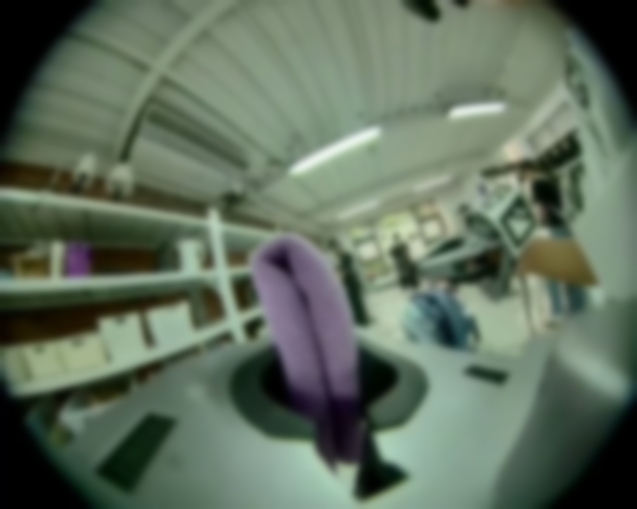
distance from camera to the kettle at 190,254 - 0.9 meters.
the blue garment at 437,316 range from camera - 0.8 meters.
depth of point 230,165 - 1.4 meters.
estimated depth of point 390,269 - 5.1 meters.
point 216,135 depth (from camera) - 1.2 meters.
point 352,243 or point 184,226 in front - Point 184,226.
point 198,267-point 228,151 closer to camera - Point 198,267.
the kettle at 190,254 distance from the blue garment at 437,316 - 1.8 meters.
